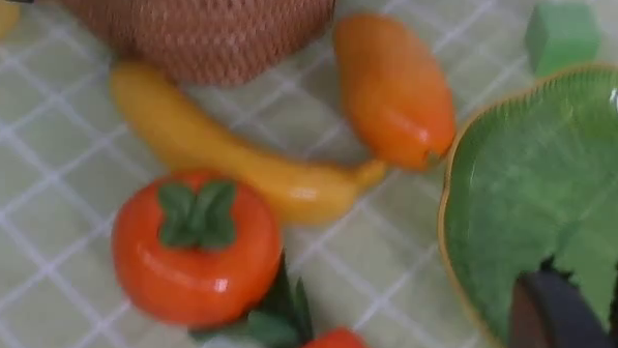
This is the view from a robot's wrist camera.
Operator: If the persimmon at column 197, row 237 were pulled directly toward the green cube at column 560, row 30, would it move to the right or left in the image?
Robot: Right.
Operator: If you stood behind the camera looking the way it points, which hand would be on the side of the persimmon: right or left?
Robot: Left.
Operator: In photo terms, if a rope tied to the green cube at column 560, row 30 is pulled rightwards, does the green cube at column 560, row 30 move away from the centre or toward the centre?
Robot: Away from the centre.
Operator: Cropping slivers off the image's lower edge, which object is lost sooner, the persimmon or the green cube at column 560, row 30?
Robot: The persimmon.
